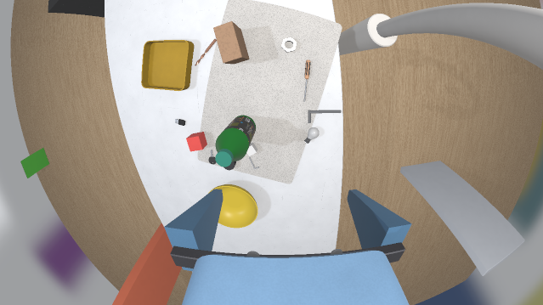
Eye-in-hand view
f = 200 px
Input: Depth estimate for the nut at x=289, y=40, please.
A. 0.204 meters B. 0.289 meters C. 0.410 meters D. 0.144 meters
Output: C.
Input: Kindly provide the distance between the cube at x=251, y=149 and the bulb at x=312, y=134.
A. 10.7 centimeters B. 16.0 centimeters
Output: B.
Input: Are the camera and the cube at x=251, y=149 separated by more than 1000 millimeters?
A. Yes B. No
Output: B.
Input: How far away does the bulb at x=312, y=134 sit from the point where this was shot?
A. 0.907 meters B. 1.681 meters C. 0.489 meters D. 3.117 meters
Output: C.
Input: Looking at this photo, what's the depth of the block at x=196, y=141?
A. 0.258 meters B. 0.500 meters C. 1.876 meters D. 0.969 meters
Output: B.
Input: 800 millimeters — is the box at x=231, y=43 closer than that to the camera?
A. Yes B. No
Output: A.
